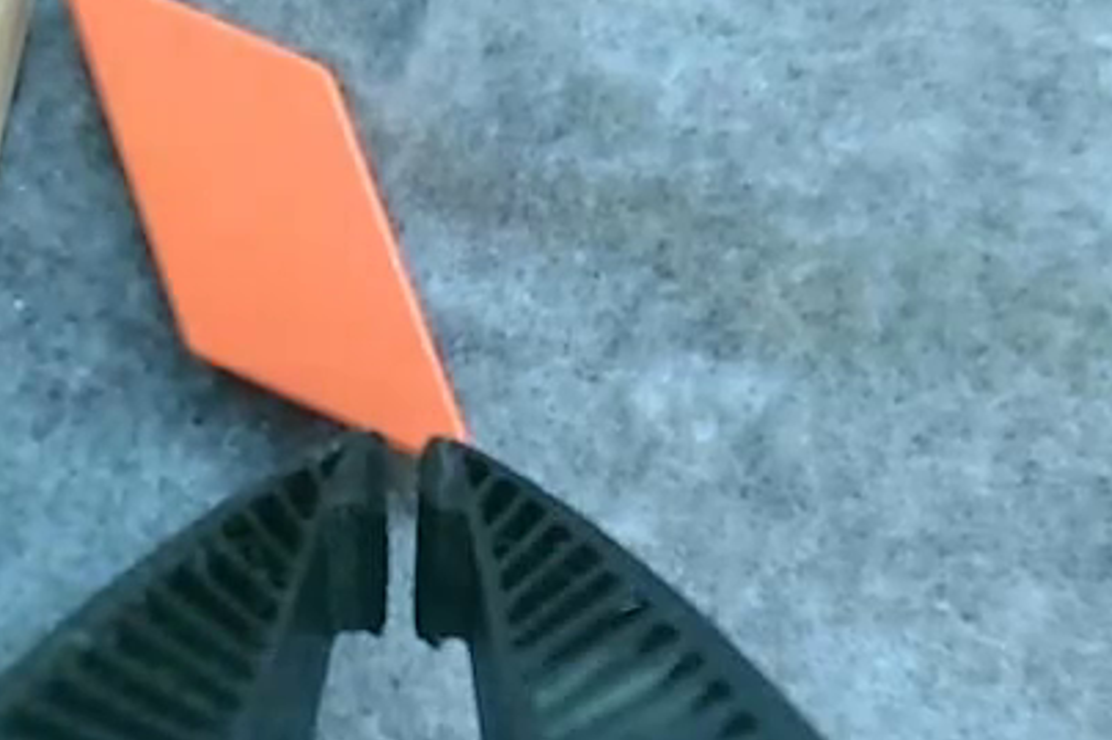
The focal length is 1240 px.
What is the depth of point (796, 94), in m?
0.154
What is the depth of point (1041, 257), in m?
0.153
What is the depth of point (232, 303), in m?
0.134
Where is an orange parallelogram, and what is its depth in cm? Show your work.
Pixel: (254, 207)
Edge pixels: (147, 239), (364, 159)
Size in pixels = √((364 - 147)² + (239 - 159)²) = 231 px
Actual size ≈ 2.5 cm
Distance = focal length × actual size / size in pixels = 1240 × 2.5 / 231 = 13.4 cm
